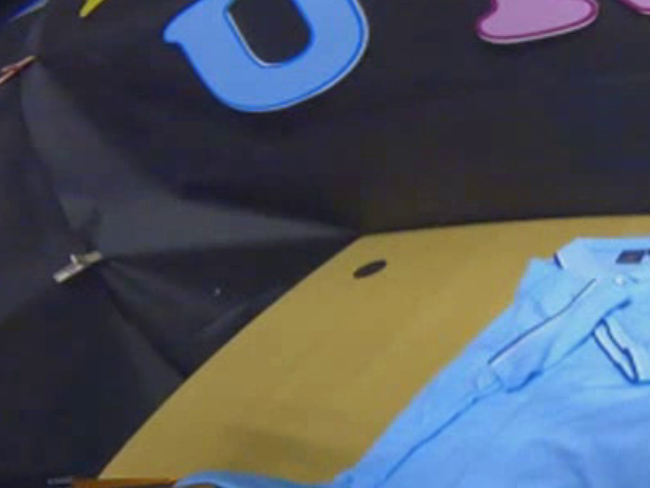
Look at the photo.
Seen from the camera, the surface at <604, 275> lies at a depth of 46.0 centimetres.
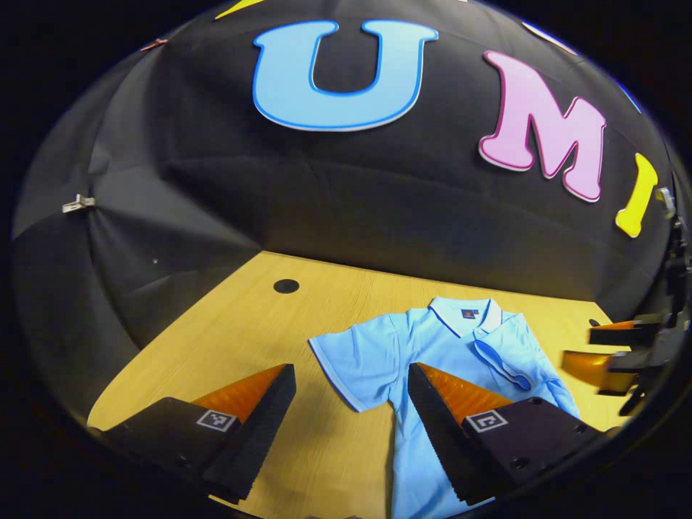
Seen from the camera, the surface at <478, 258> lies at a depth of 43.9 centimetres.
